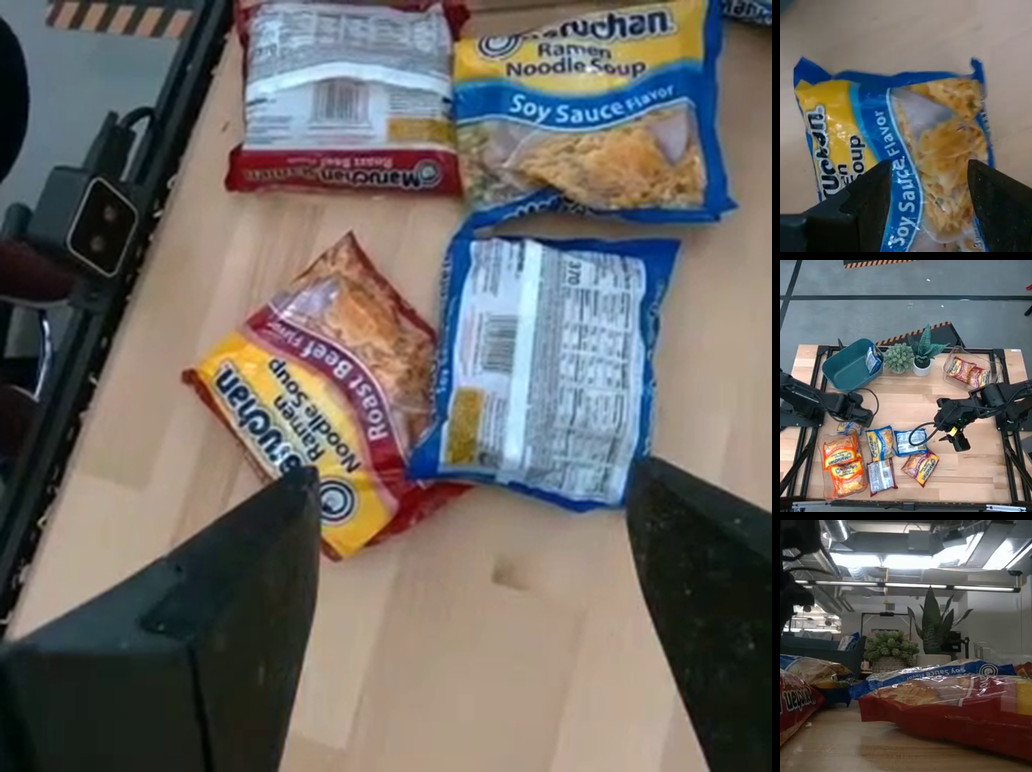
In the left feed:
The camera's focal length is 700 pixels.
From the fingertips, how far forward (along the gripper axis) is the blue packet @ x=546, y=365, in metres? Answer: Approximately 0.208 metres.
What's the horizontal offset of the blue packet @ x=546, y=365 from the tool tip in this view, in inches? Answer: Probably 2.1 inches right.
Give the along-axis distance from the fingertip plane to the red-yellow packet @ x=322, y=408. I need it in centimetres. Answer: 21.0 centimetres in the pointing direction.
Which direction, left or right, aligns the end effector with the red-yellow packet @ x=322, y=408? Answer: Should be left.
